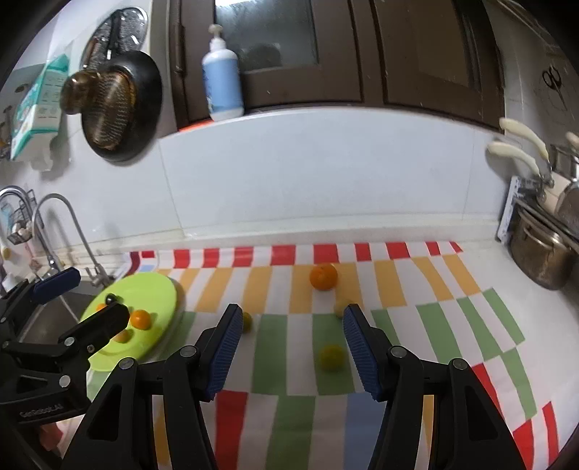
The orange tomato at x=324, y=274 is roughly 4 centimetres across.
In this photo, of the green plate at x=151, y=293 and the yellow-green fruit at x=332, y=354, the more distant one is the green plate.
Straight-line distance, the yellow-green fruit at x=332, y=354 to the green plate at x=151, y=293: 31 centimetres.
